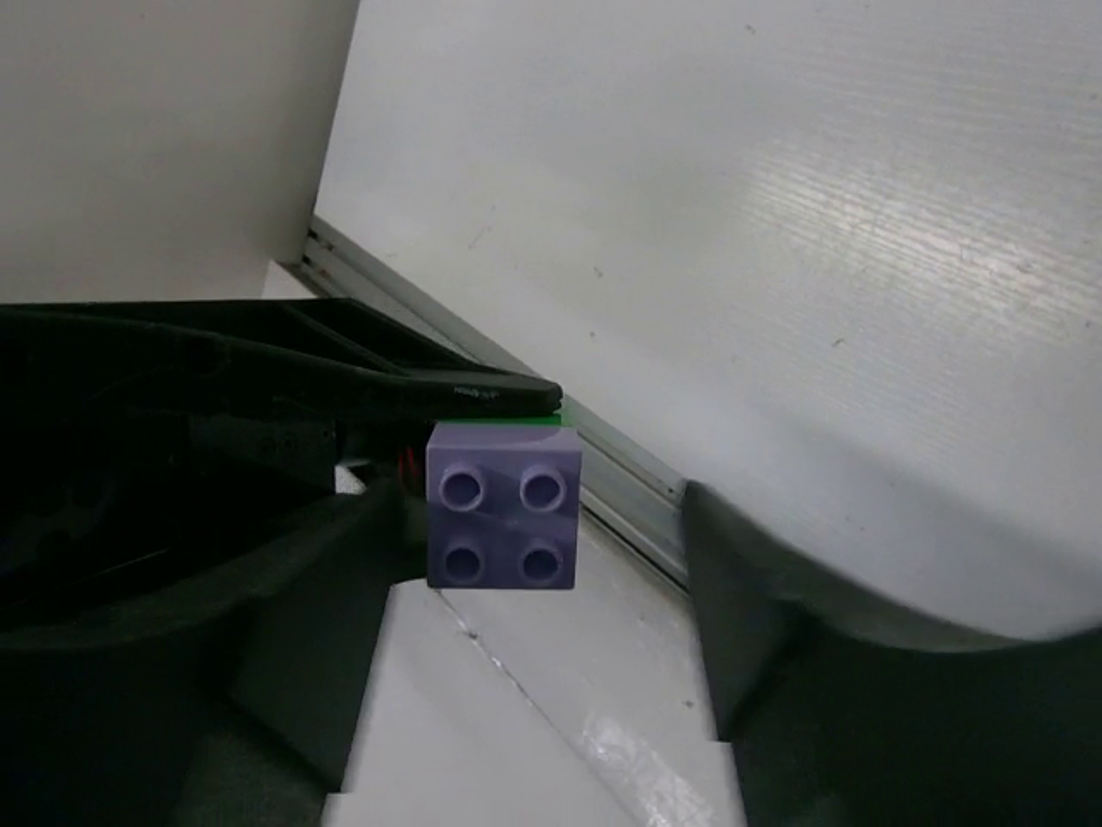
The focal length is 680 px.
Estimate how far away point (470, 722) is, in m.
0.542
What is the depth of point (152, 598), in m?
0.083
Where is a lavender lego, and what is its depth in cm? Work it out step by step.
Location: (503, 483)
Edge pixels: (504, 424), (504, 588)
Size in pixels = 588 - 424 = 164 px
Real size ≈ 3.6 cm
Distance = focal length · real size / size in pixels = 680 · 3.6 / 164 = 14.9 cm
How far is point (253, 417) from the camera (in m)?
0.149
